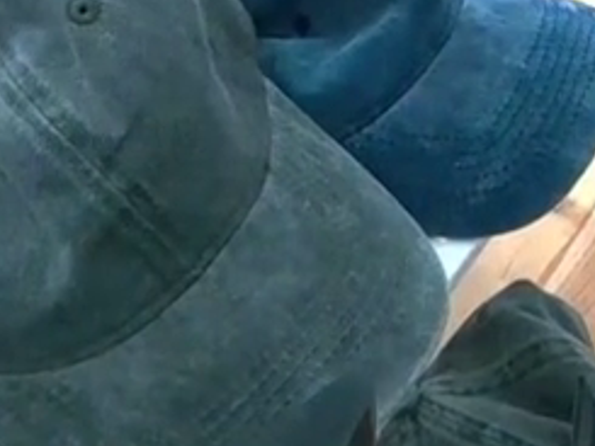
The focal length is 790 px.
Prompt: How much distance separates the camera from the spot at pixel (358,345)?
Response: ~0.26 m

Prompt: Compute the norm of the vector from the spot at pixel (501,335) to the spot at pixel (537,76).
Response: ~0.14 m

Prompt: how far is the spot at pixel (280,267) from the spot at pixel (127,95) in real life
Response: ~0.07 m

Prompt: Which is farther out, the spot at pixel (127,95) or the spot at pixel (501,335)?
Response: the spot at pixel (501,335)

Prompt: Kindly provide the distance between the spot at pixel (74,146) and the spot at pixel (545,158).
Response: ~0.17 m

